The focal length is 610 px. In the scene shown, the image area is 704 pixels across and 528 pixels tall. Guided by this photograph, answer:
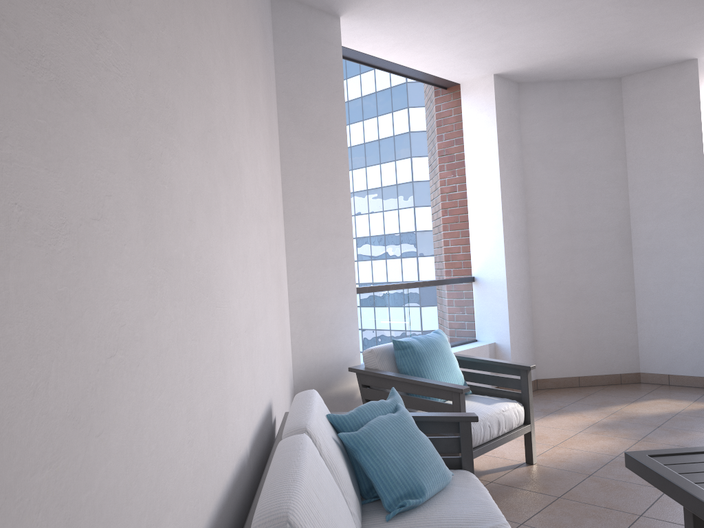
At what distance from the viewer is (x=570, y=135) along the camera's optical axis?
5.77 m

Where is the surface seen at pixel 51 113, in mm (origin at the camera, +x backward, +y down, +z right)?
(-648, -160, -319)

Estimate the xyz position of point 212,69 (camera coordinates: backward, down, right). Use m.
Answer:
(-1.60, -0.51, -0.36)

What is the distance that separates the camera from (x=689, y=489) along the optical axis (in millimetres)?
1936

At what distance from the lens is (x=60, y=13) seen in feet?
2.24

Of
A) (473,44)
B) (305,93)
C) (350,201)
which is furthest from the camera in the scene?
(473,44)

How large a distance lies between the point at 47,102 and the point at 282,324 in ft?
8.36

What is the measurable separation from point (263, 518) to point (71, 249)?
2.51 feet

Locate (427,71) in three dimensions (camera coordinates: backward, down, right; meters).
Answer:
(-5.26, -1.66, 0.66)

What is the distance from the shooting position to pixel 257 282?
2.24 m

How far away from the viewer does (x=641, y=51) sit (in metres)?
5.06

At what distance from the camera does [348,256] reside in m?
3.97

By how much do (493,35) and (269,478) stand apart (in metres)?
3.97

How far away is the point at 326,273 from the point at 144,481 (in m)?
2.96

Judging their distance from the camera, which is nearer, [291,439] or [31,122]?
[31,122]

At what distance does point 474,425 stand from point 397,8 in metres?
2.63

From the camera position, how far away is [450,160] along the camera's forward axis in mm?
5781

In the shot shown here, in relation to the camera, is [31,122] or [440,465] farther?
[440,465]

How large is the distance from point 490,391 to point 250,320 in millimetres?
2316

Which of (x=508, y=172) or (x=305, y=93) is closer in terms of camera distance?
(x=305, y=93)

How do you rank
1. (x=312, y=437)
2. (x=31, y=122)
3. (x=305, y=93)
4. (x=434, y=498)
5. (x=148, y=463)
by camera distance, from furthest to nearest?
1. (x=305, y=93)
2. (x=434, y=498)
3. (x=312, y=437)
4. (x=148, y=463)
5. (x=31, y=122)

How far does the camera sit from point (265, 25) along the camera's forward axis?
3.14 meters

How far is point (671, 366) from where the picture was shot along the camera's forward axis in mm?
5576
